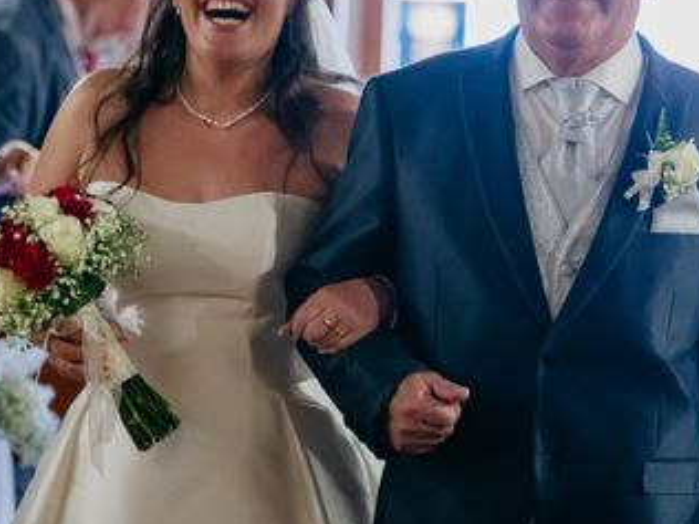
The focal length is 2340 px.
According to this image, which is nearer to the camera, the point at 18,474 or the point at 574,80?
the point at 574,80

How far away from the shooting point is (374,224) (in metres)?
3.38

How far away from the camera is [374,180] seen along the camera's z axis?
3395 mm

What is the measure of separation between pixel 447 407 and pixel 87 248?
72 centimetres

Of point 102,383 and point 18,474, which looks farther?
point 18,474

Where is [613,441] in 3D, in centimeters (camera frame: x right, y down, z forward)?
(36, 25, 321)

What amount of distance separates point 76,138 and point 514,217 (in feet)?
3.14

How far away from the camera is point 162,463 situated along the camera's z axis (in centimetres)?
377

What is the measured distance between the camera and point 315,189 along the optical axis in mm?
3828

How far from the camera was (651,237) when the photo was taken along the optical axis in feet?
10.6

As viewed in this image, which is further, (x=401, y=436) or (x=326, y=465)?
(x=326, y=465)

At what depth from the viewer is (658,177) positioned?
3.20 meters

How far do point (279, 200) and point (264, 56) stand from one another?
0.29m

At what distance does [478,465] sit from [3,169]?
8.54 ft

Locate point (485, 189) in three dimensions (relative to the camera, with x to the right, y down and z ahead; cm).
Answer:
(19, -10, 329)

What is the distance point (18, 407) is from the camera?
5546 millimetres

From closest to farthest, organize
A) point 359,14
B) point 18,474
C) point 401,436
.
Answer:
point 401,436
point 18,474
point 359,14

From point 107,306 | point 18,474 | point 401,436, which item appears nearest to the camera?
point 401,436

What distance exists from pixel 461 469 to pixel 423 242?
0.33 meters

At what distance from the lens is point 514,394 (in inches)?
129

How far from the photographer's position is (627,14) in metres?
3.39

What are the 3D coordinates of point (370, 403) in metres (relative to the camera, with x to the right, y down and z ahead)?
(0.03, 0.19, 3.18)

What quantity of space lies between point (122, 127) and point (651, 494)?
1169mm
